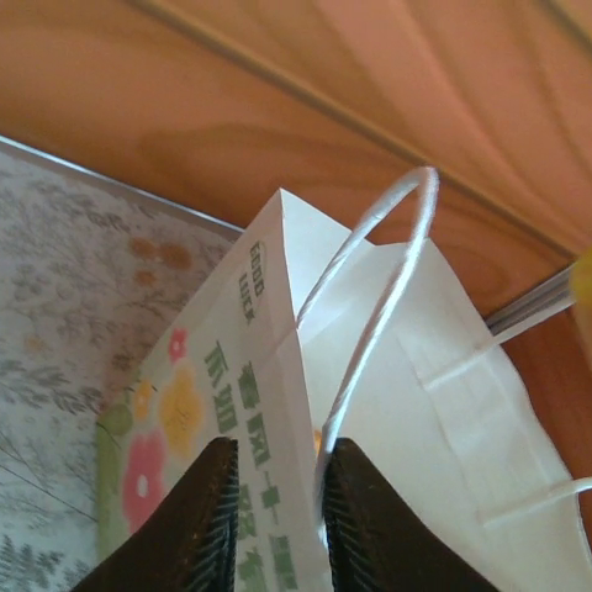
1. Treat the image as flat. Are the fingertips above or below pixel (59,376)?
below
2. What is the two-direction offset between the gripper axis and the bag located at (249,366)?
left: 1.2 centimeters and down: 4.1 centimeters
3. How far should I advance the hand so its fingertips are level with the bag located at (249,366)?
9.1 centimeters
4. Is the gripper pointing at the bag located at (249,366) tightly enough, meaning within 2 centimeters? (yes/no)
no
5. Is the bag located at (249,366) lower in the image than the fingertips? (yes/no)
no
